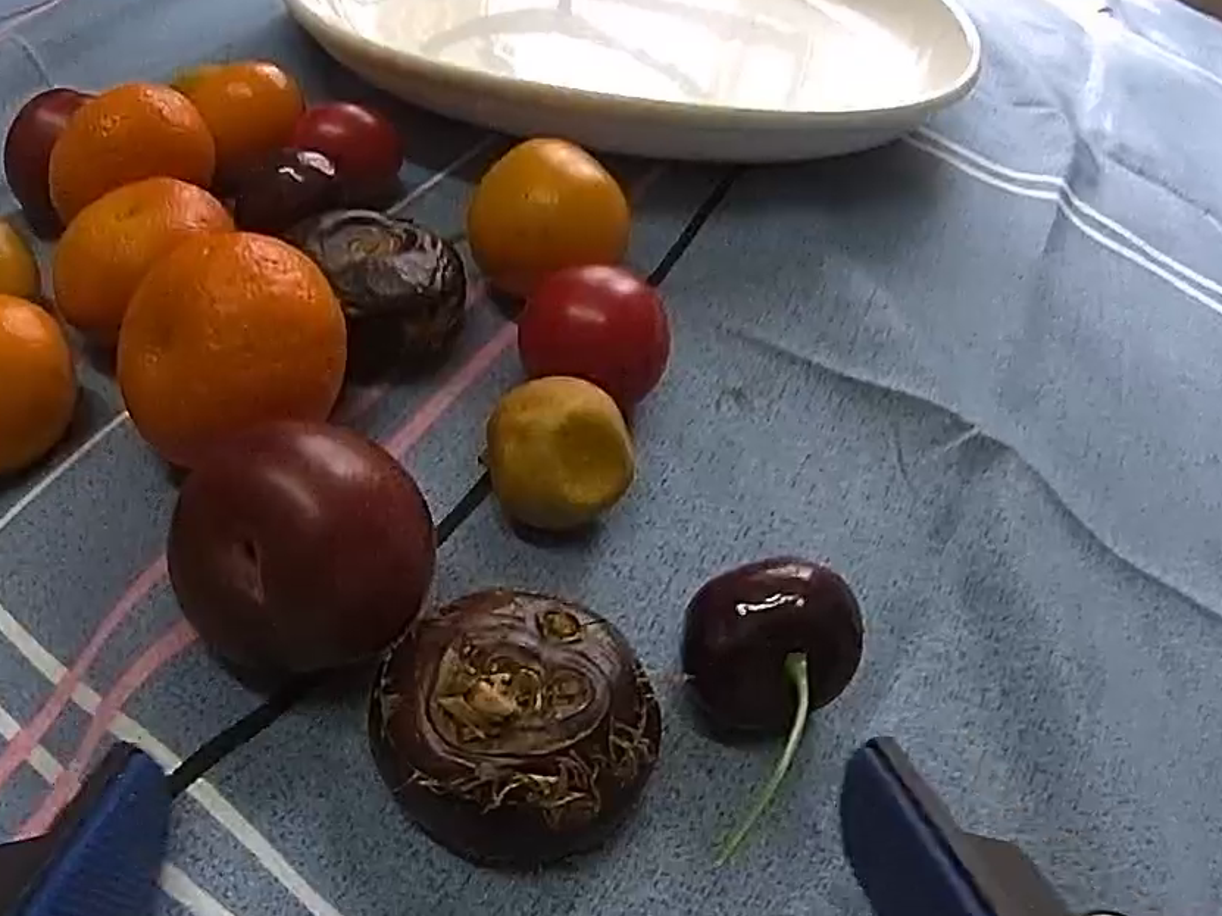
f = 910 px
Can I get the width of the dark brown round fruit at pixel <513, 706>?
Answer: The width across the dark brown round fruit at pixel <513, 706> works out to 40 mm.
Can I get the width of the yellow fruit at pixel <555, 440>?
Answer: The width across the yellow fruit at pixel <555, 440> works out to 25 mm.
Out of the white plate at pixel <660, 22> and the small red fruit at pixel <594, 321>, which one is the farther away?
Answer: Of the white plate at pixel <660, 22> and the small red fruit at pixel <594, 321>, the more distant from the viewpoint is the white plate.
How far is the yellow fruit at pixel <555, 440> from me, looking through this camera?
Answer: The yellow fruit at pixel <555, 440> appears at a camera distance of 154 mm.
